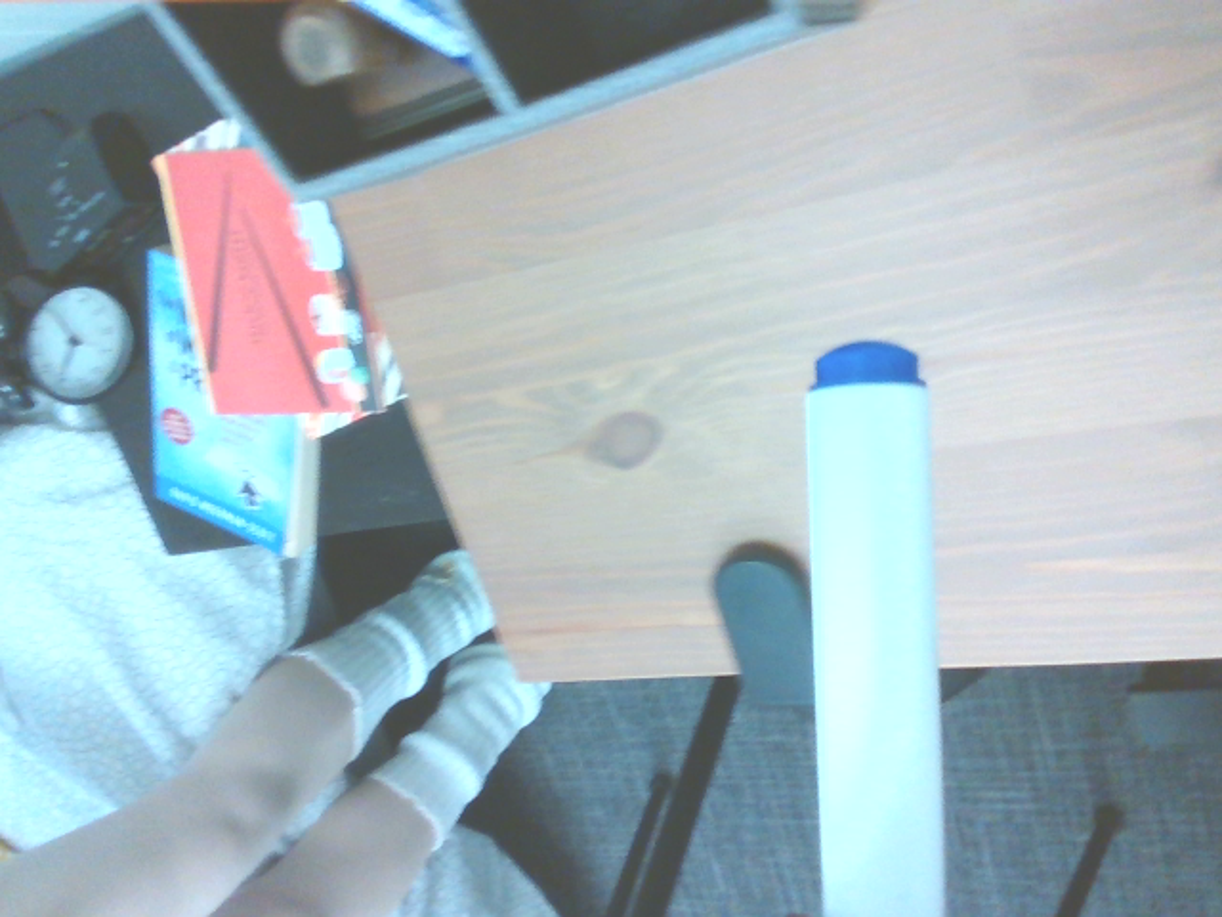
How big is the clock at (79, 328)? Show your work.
Actual span ≈ 8.3 cm
Edge pixels: (79, 287), (79, 402)
Apparent span = 402 - 287 = 115 px
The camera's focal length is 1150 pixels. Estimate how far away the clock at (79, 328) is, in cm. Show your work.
Distance from the camera = focal length * actual span / apparent span = 1150 * 8.3 / 115 = 83.0 cm
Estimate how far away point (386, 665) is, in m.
1.109
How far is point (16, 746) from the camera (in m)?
1.077
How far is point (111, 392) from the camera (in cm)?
86.9
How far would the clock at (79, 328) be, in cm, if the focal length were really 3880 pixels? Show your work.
Distance from the camera = focal length * actual span / apparent span = 3880 * 8.3 / 115 = 280.0 cm
